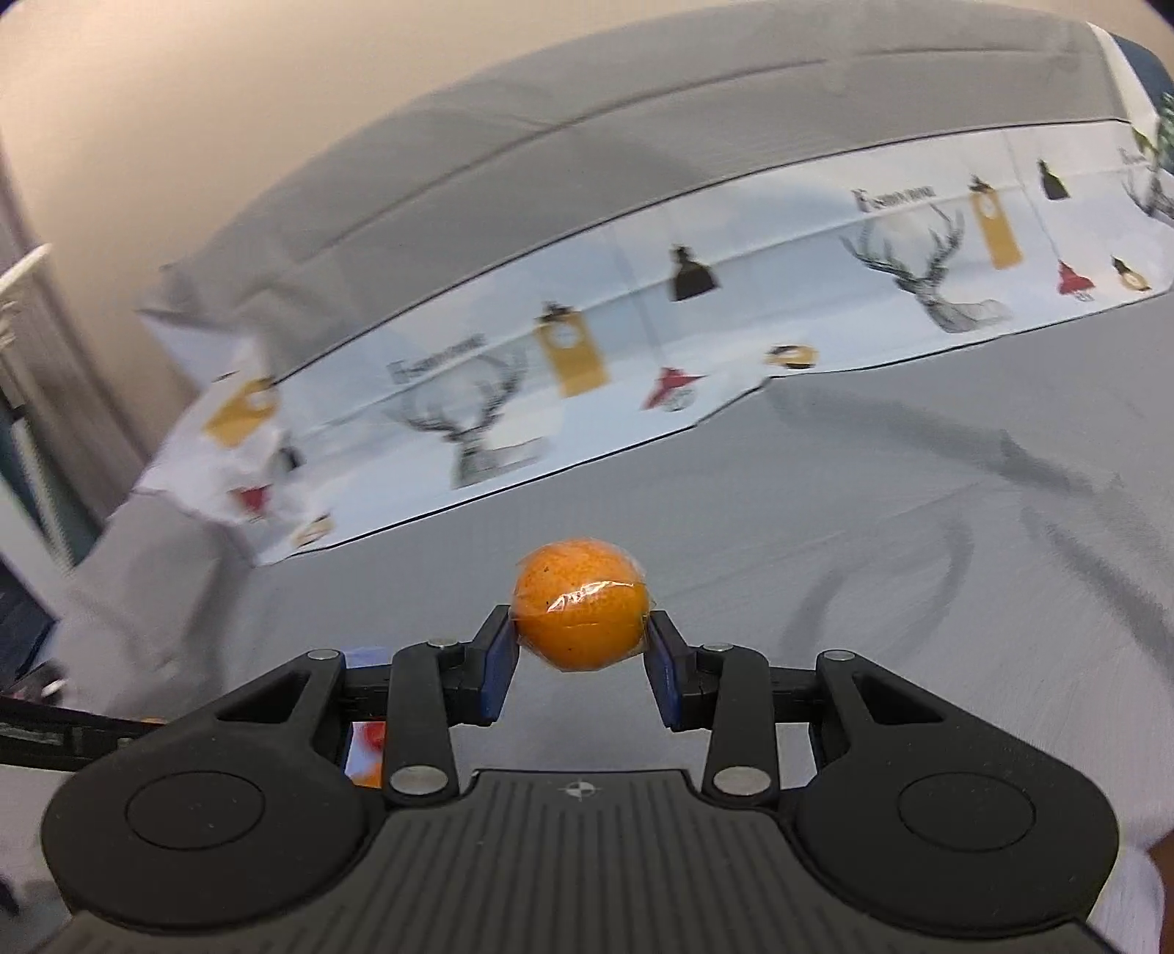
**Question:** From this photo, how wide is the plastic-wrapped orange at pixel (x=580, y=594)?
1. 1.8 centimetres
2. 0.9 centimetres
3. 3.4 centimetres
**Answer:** 3

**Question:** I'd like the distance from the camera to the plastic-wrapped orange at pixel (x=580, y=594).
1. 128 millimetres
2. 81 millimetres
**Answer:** 1

